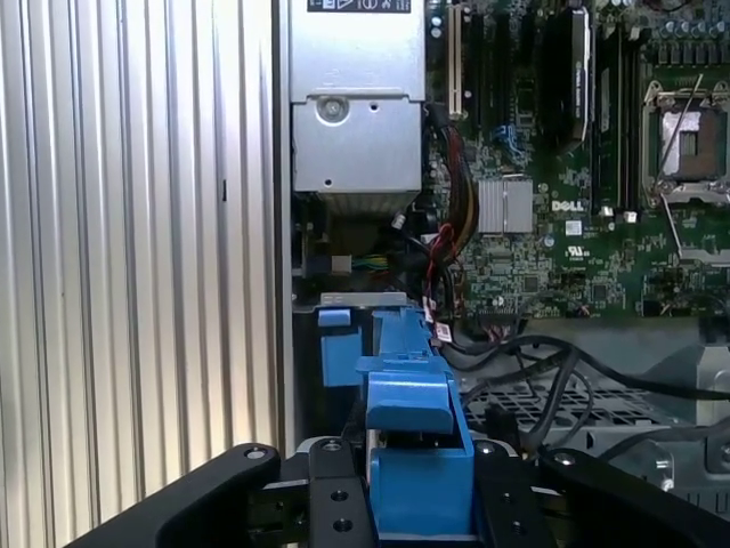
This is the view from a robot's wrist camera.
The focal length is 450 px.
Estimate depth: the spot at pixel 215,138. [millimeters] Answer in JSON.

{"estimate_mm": 377}

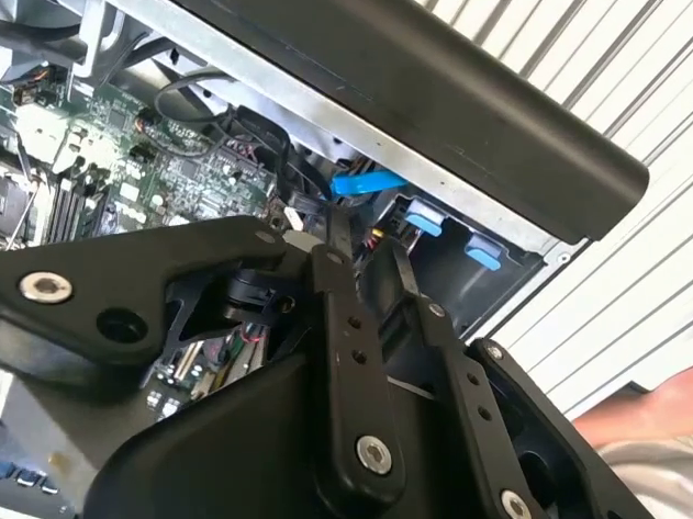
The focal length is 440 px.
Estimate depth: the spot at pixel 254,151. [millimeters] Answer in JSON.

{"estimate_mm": 319}

